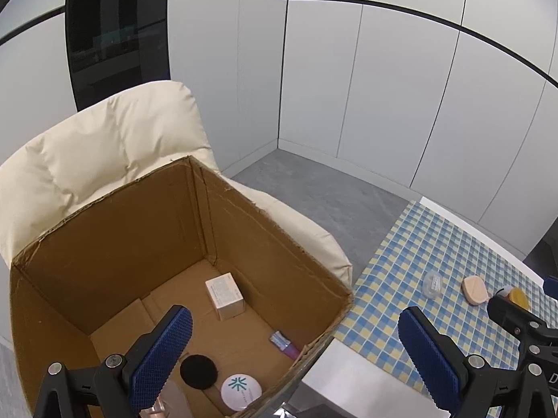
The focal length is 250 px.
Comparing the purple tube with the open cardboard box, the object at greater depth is the purple tube.
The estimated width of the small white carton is 0.045 metres.
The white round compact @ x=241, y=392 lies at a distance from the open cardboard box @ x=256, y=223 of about 0.227 metres.
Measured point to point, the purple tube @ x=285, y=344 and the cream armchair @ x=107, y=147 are 0.481 metres apart.
